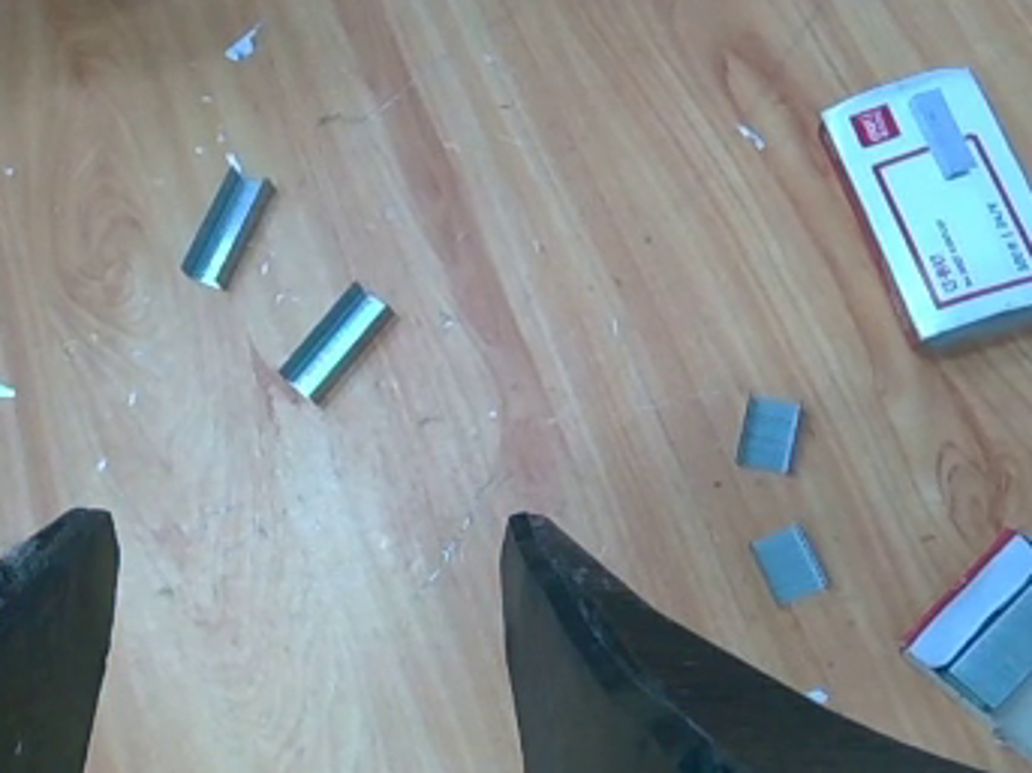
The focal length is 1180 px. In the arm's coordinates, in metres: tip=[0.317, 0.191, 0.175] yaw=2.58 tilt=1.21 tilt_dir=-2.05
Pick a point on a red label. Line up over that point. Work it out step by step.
Red label: at (877, 124)
Where the gripper would land: (468, 669)
Error right in the image ≈ 0.113 m
Error up in the image ≈ 0.134 m
Image right, in the arm's axes = (cos(yaw), sin(yaw)) = (cos(2.58), sin(2.58)) = (-0.846, 0.533)
Image up, in the arm's axes = (-sin(yaw), cos(yaw)) = (-0.533, -0.846)
Move = error right × image right + error up × image up = 0.113 × (-0.846, 0.533) + 0.134 × (-0.533, -0.846) = (-0.167, -0.053) m
Goal = tip + move = (0.317, 0.191) + (-0.167, -0.053) = (0.150, 0.138) m
Distance to move = √((-0.167)² + (-0.053)²) = 0.175 m
Already lined up (within 0.02 m)? 0.175 ≥ 0.02, so no
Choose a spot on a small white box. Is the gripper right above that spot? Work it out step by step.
Small white box: at (955, 224)
Where the gripper would land: (468, 669)
Error right in the image ≈ 0.128 m
Error up in the image ≈ 0.103 m
Image right, in the arm's axes = (cos(yaw), sin(yaw)) = (cos(2.58), sin(2.58)) = (-0.846, 0.533)
Image up, in the arm's axes = (-sin(yaw), cos(yaw)) = (-0.533, -0.846)
Move = error right × image right + error up × image up = 0.128 × (-0.846, 0.533) + 0.103 × (-0.533, -0.846) = (-0.163, -0.019) m
Goal = tip + move = (0.317, 0.191) + (-0.163, -0.019) = (0.154, 0.172) m
Distance to move = √((-0.163)² + (-0.019)²) = 0.164 m
Lined up (within 0.02 m)? 0.164 ≥ 0.02, so no
